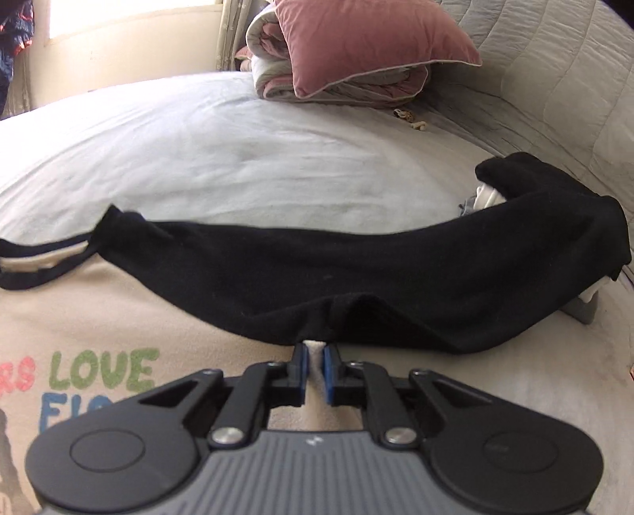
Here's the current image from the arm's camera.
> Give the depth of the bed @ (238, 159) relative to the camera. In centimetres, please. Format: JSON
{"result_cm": 35.5}
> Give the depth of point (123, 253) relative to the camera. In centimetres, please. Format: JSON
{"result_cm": 20.2}
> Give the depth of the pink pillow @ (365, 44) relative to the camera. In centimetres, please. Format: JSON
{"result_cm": 43.4}
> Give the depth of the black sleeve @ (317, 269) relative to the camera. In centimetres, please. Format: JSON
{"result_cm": 22.4}
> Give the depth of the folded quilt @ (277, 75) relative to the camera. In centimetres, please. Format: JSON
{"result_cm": 62.1}
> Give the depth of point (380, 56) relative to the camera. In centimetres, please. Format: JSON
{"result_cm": 45.1}
